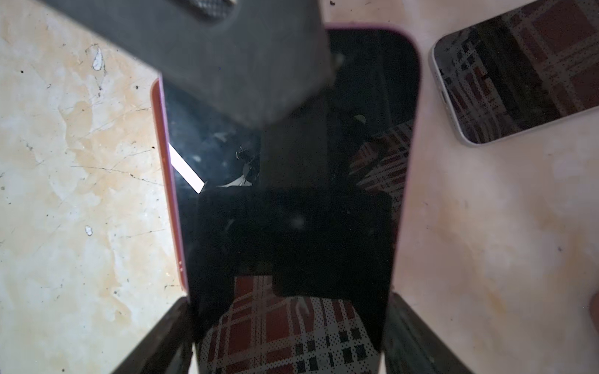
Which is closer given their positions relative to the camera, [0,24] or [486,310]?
[486,310]

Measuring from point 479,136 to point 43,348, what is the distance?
34.0 centimetres

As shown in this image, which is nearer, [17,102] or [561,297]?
[561,297]

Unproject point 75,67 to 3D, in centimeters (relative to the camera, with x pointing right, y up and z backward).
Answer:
(-18.2, 9.1, -18.8)

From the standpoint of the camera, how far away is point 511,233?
0.162 meters

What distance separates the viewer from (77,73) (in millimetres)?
187

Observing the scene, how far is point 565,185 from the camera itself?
16.1cm

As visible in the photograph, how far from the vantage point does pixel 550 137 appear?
16.2cm

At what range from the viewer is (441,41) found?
0.160 m

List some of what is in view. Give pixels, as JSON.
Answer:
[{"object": "dark-screened phone", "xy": [312, 227]}]

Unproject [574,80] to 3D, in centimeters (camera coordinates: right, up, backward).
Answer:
(16.3, 6.0, -15.3)

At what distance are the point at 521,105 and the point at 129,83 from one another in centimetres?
27.0

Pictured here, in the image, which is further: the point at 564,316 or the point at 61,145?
the point at 61,145

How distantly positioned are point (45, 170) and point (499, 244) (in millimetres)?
332

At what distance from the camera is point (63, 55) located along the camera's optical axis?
7.43 inches

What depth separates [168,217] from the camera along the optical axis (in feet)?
0.588

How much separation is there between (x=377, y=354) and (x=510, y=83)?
167 mm

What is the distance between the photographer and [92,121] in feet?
0.608
